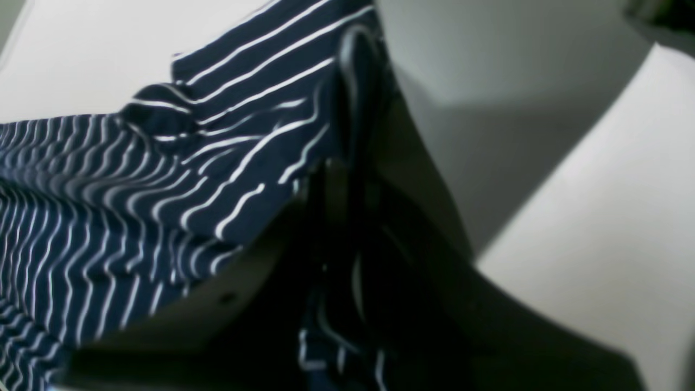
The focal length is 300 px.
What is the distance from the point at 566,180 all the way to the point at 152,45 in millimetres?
374

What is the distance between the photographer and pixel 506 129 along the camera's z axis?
0.17 metres

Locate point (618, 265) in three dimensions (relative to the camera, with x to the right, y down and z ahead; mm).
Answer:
(131, 34, 143)

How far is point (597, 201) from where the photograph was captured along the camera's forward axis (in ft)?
0.50

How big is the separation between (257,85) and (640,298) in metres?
0.26

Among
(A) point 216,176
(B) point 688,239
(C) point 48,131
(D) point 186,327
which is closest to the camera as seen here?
(D) point 186,327

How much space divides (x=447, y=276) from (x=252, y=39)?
235mm

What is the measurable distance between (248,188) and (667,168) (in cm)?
23.6

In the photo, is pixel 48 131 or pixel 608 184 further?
pixel 48 131

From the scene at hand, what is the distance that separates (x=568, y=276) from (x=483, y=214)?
50mm

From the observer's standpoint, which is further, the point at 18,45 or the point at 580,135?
the point at 18,45

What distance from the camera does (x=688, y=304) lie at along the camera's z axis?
13.2cm

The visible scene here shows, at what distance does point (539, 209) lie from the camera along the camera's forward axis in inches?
6.27

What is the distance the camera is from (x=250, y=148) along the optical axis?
215 millimetres

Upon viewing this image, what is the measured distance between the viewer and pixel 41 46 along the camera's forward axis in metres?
0.39

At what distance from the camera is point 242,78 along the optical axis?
0.743 feet

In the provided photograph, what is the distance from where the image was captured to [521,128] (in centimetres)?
17.0

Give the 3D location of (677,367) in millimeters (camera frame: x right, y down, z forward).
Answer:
(147, 77, 129)

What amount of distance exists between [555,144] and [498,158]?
0.096ft

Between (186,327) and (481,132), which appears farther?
(481,132)

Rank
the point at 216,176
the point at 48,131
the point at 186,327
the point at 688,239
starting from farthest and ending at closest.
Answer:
the point at 48,131 > the point at 216,176 > the point at 688,239 > the point at 186,327

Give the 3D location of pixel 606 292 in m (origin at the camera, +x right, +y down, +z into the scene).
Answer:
(0.125, 0.047, 0.143)

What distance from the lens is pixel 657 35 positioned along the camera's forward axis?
156mm
